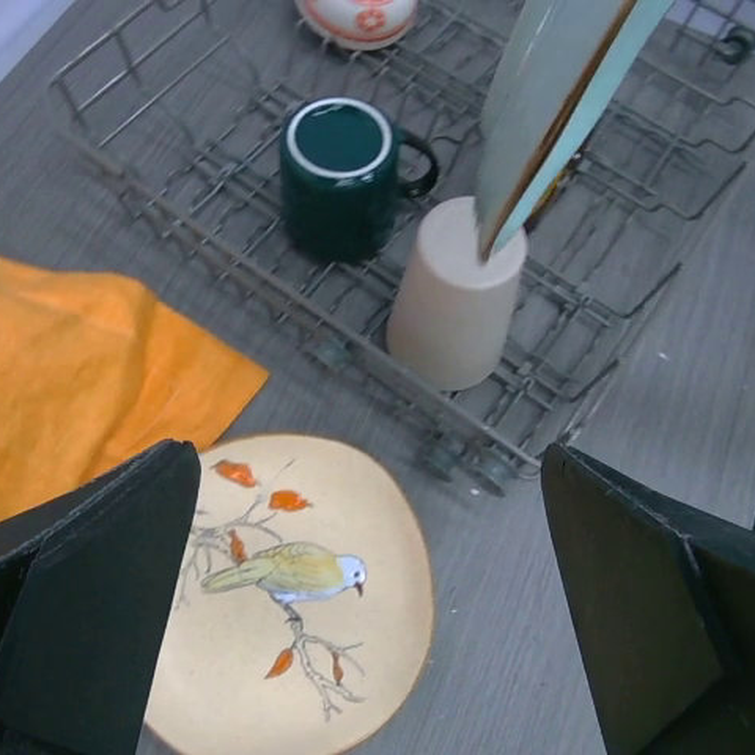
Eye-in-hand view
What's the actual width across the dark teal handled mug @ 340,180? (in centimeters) From the image, the width of the dark teal handled mug @ 340,180 is estimated at 10.4 cm.
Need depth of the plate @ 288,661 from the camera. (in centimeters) The camera is separated from the plate @ 288,661 by 38.2 cm.
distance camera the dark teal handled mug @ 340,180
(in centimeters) The depth of the dark teal handled mug @ 340,180 is 40.2 cm.
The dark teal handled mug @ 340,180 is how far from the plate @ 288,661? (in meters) The segment joining the plate @ 288,661 and the dark teal handled mug @ 340,180 has a length of 0.307 m.
